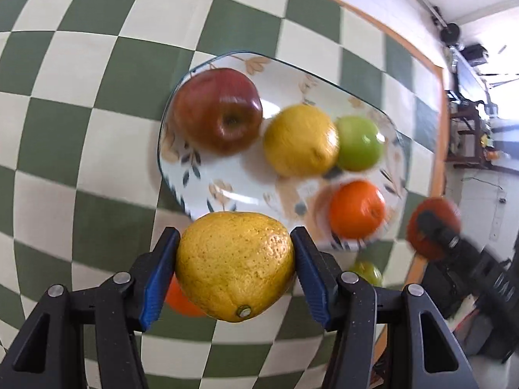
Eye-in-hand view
[request] With fake shallow focus locked on the nearest part of the scene, which of the yellow citrus fruit at (234, 259) or the green apple at (361, 141) would look crisper?
[reply] the yellow citrus fruit
[request] Sorting objects by depth in ascending order, with depth measured from the camera, which comes last, the green apple at (361, 141) or the yellow citrus fruit at (234, 259)?
[reply] the green apple
[request] After a left-right flip of the image, is the red apple at (217, 105) to the right or left of the green apple at (361, 141)?
[reply] right
[request] Making a two-panel strip of the red apple at (217, 105) and the green apple at (361, 141) arranged as they are in the photo, which panel goes on the right, the green apple at (361, 141) or the red apple at (217, 105)?
[reply] the green apple
